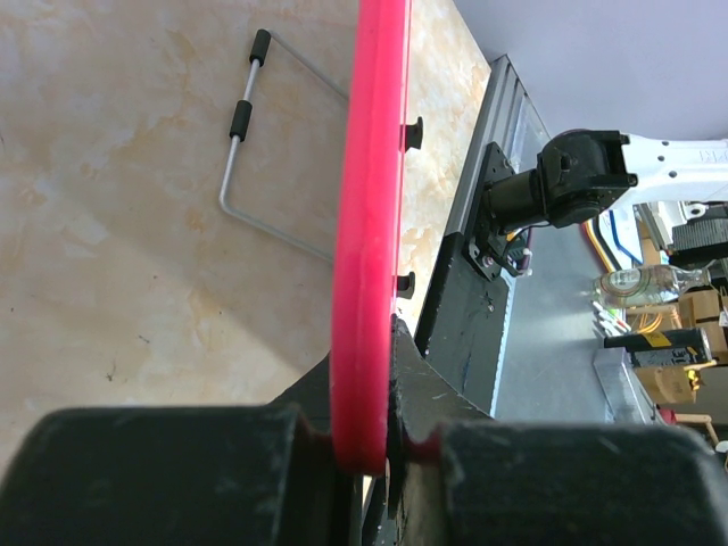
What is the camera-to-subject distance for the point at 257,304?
281mm

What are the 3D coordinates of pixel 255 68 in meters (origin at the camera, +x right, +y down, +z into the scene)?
(-0.081, -0.145, 0.313)

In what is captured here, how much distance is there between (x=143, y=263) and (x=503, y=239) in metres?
0.411

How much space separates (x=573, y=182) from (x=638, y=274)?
0.434 metres

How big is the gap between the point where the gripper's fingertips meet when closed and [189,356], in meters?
0.139

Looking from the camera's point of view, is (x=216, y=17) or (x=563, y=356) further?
(x=563, y=356)

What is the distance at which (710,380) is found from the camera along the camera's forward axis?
3.917 m

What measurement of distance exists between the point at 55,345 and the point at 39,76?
131 mm

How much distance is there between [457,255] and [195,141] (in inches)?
11.08

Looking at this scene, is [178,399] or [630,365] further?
[630,365]

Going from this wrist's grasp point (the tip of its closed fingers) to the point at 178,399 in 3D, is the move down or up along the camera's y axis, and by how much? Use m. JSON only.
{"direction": "down", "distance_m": 0.047}

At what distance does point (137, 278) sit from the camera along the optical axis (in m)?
0.230

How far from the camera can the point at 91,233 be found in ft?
0.716

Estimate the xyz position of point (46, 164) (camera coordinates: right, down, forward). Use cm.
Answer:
(-15.4, -5.2, 20.9)

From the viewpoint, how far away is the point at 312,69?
362 mm

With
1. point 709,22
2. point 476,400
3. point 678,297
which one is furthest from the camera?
point 678,297

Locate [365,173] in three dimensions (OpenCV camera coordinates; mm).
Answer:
(-1, -13, 59)

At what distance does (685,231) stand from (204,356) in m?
1.606

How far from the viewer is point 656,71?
685 millimetres

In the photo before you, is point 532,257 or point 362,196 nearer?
point 362,196

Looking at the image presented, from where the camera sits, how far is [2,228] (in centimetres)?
19.2

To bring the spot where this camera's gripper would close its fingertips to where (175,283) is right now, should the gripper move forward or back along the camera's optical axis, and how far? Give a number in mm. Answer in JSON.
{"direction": "forward", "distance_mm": 95}

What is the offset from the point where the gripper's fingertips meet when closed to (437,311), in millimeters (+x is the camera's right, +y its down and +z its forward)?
(62, 16, 267)

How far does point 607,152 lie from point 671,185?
6.8 centimetres

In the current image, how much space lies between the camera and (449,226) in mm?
477

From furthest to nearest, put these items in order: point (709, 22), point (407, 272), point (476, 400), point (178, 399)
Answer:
point (709, 22) → point (476, 400) → point (407, 272) → point (178, 399)

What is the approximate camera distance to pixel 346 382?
0.181 feet
